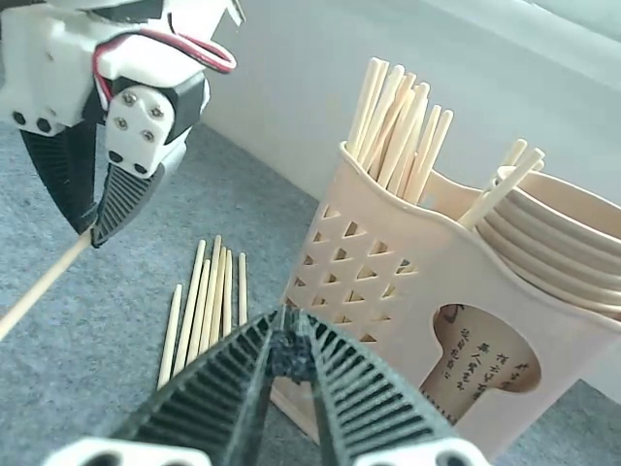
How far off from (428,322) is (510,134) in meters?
0.289

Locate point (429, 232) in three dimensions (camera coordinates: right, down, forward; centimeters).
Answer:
(4.6, 0.0, 18.9)

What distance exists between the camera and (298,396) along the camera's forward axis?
262 mm

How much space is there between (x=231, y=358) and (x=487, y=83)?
0.406m

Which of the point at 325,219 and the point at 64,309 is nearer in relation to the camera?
the point at 325,219

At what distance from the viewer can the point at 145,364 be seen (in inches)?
10.08

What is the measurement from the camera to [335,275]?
0.742 feet

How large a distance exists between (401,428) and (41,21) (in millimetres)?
173

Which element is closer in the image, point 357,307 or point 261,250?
point 357,307

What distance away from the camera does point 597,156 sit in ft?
1.271

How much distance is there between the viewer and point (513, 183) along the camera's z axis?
169 millimetres

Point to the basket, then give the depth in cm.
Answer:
(388,282), 20.8 cm

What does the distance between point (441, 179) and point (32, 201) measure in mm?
301

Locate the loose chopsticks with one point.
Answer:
(204, 300)

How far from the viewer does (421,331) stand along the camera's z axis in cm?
20.5

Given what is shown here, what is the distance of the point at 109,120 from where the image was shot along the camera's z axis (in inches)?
6.43

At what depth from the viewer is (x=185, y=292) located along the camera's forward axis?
319 mm

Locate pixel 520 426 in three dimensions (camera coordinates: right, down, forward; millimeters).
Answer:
(89, 87, 197)

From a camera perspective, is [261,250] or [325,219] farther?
[261,250]
